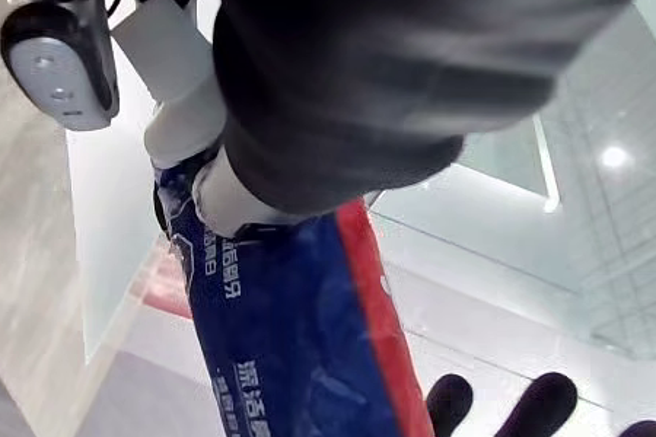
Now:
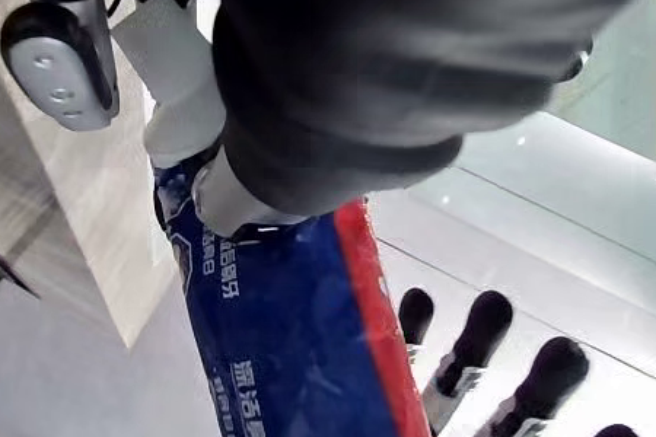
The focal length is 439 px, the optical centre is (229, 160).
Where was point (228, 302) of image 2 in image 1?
on the gripper
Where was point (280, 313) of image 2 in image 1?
on the gripper
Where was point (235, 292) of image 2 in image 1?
on the gripper
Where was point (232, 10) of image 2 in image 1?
on the gripper
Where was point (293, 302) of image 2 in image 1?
on the gripper
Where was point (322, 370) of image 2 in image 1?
on the gripper
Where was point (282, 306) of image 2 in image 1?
on the gripper
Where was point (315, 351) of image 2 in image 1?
on the gripper
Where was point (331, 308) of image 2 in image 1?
on the gripper
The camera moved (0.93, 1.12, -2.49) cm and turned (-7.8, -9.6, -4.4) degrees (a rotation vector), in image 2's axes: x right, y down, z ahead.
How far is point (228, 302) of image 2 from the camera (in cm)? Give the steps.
In image 1: it moves with the camera, so can't triangulate
Estimated depth ≈ 9.2 cm
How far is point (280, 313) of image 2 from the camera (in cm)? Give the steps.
In image 1: it moves with the camera, so can't triangulate
Estimated depth ≈ 8.6 cm
